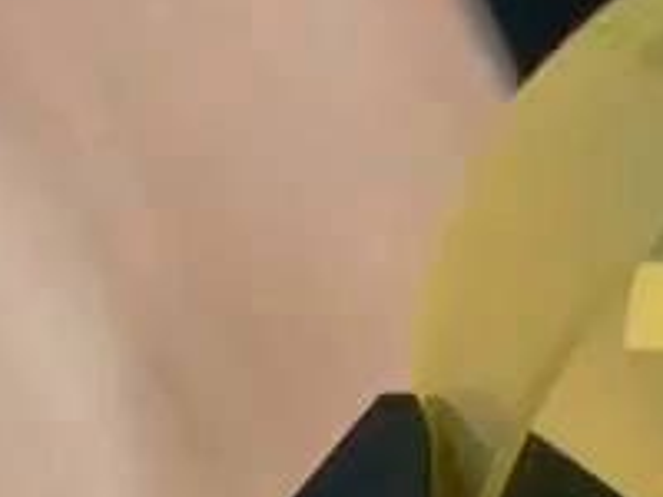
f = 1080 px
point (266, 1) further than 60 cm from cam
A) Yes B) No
B) No
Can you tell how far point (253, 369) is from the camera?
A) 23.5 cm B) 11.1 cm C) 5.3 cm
A) 23.5 cm
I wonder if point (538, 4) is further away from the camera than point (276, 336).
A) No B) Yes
B) Yes
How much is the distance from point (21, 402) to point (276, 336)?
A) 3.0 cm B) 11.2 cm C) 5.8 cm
C) 5.8 cm
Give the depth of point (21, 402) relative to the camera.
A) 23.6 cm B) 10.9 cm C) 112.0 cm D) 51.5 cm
A) 23.6 cm
